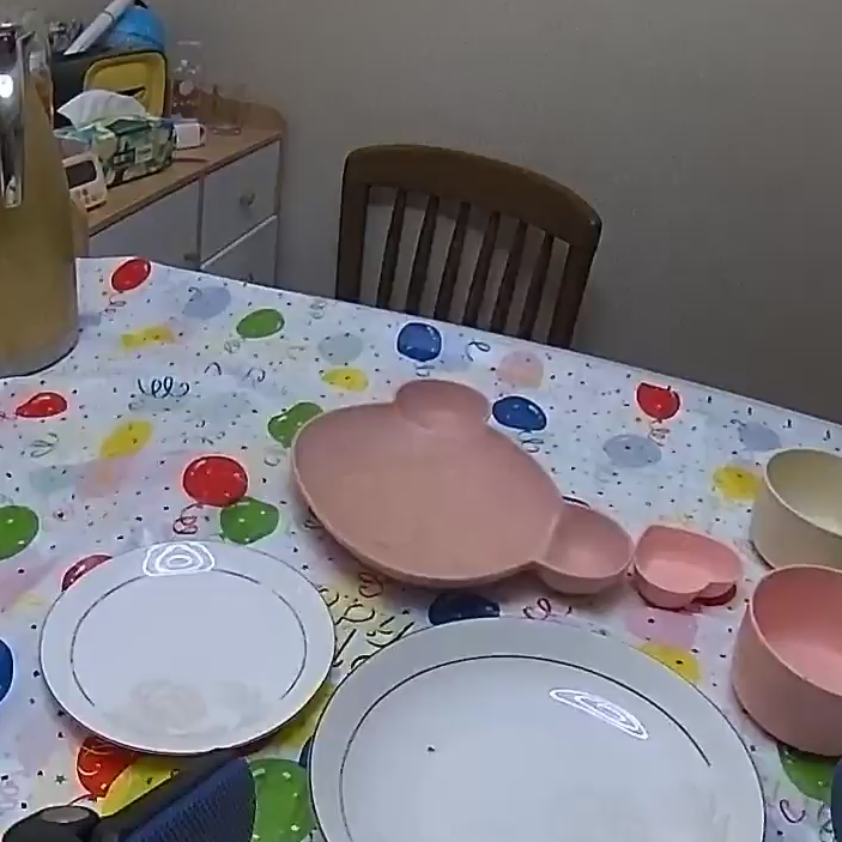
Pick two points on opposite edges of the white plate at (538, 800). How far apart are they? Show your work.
Physical size ≈ 19.7 cm
Opposite edges: (310, 769), (763, 834)
Size in pixels = √((763 - 310)² + (834 - 769)²) = 458 px
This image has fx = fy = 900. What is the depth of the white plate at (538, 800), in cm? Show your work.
Depth = focal length × physical size / size in pixels = 900 × 19.7 / 458 = 38.7 cm
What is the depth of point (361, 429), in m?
0.593
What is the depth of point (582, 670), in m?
0.456
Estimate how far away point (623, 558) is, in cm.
52.6
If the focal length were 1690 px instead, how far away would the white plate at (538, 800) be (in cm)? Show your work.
Depth = focal length × physical size / size in pixels = 1690 × 19.7 / 458 = 72.7 cm
